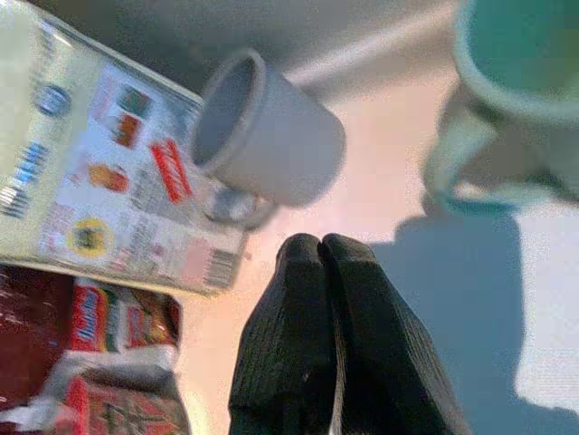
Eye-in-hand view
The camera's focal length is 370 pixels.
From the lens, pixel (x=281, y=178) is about 243 mm away.
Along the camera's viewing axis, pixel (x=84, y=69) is 219 mm out.
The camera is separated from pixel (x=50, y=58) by 210 mm.
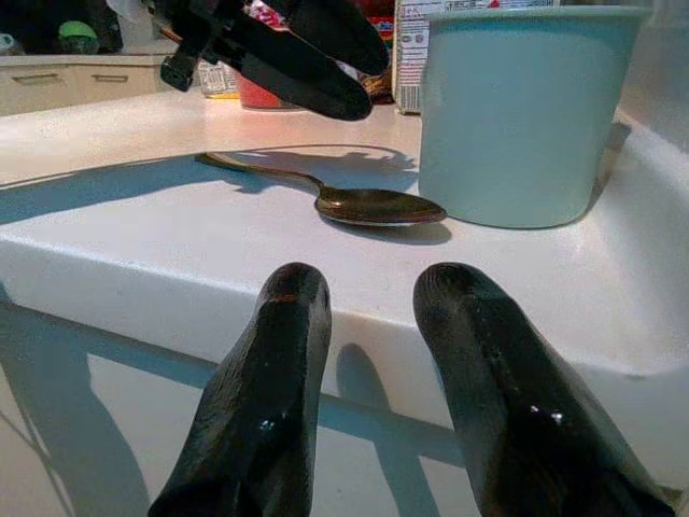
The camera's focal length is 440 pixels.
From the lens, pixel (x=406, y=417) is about 134 mm away.
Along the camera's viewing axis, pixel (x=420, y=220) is 167 mm out.
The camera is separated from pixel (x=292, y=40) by 205 mm.
